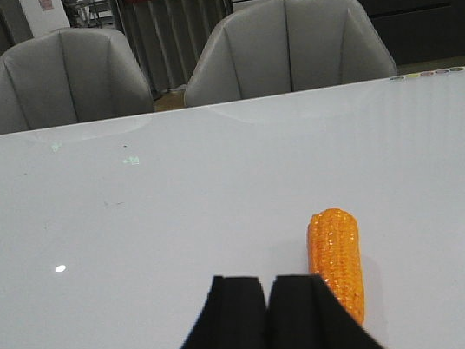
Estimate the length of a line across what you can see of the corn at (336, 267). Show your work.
True span ≈ 4.0 cm
Opposite edges: (309, 270), (360, 265)
Span in the image = √((360 - 309)² + (270 - 265)²) = 51 px
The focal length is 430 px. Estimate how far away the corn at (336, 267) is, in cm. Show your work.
Depth = focal length · true span / span in the image = 430 · 4.0 / 51 = 33.7 cm
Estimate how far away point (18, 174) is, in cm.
71.6
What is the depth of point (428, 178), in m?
0.496
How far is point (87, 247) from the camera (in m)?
0.482
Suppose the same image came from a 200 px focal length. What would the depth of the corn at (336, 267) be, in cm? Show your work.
Depth = focal length · true span / span in the image = 200 · 4.0 / 51 = 15.7 cm
